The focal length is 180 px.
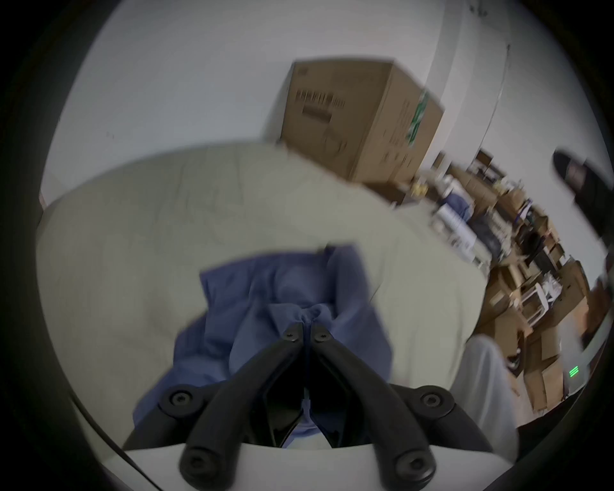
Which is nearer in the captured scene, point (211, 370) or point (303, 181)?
point (211, 370)

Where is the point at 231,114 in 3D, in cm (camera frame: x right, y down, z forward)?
(-37.7, -65.7, 69.5)

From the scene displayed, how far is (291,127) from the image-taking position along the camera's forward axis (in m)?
0.820

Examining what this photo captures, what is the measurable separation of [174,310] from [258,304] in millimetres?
129

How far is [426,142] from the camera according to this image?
68.2cm

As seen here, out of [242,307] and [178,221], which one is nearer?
[242,307]

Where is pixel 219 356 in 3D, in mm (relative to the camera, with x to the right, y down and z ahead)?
(-105, 133, 175)

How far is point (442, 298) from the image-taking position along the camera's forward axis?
0.333m

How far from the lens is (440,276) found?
0.384 m

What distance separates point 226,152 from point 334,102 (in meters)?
0.473

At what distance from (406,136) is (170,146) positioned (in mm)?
1063

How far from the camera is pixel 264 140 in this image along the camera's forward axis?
35.44 inches

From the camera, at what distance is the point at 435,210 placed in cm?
69.1

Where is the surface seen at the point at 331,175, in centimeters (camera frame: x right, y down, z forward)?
(9.0, -27.1, 65.3)

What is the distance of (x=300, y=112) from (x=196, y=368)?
0.982 meters

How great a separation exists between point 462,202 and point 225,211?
1062 millimetres

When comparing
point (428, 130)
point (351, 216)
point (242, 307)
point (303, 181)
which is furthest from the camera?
point (428, 130)

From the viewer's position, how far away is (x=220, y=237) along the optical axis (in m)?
0.321

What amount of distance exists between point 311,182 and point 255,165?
209mm

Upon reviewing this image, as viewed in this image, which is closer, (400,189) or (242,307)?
(242,307)

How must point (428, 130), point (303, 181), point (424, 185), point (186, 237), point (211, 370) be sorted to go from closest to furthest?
1. point (211, 370)
2. point (186, 237)
3. point (303, 181)
4. point (428, 130)
5. point (424, 185)

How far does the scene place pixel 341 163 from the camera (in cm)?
62.9

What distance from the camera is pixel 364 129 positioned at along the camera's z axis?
50.2 cm
